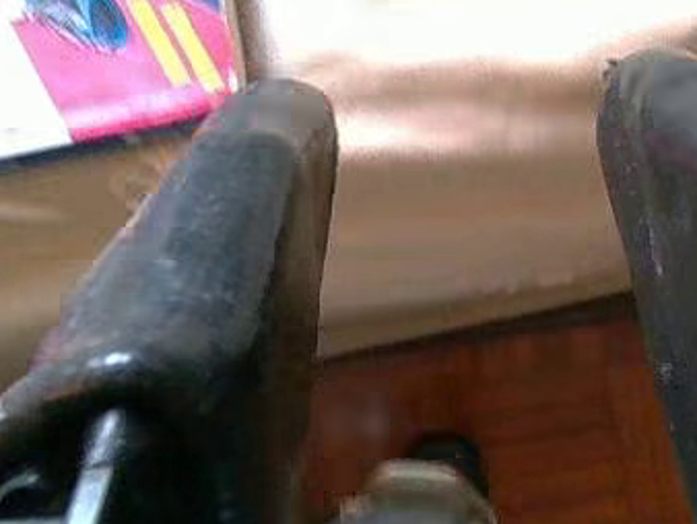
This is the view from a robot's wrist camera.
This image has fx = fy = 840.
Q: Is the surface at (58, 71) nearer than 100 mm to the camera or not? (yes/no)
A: No.
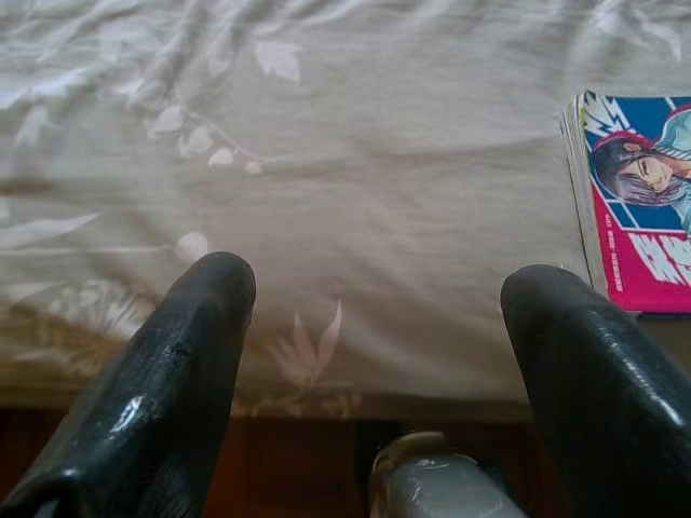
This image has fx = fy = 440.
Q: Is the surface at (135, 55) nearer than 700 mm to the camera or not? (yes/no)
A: Yes.
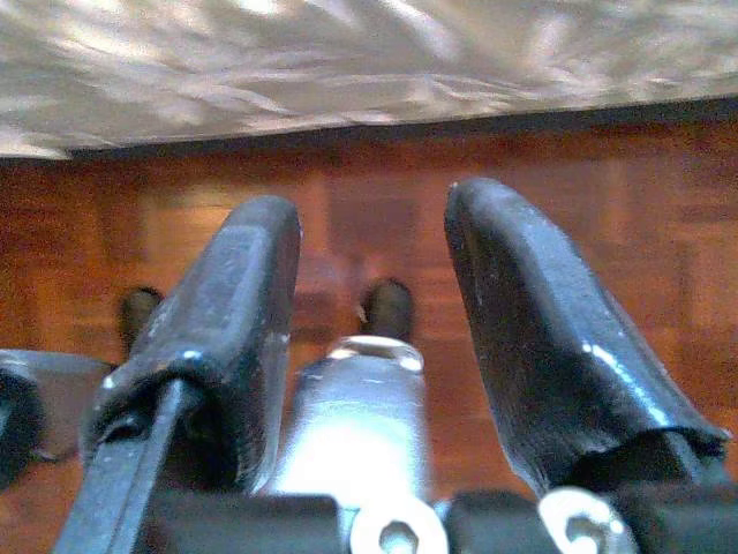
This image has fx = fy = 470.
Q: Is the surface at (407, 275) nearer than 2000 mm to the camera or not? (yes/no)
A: Yes.
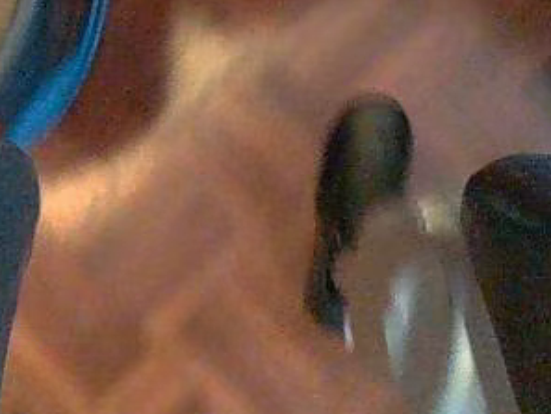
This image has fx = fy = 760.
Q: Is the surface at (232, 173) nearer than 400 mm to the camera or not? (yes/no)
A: No.
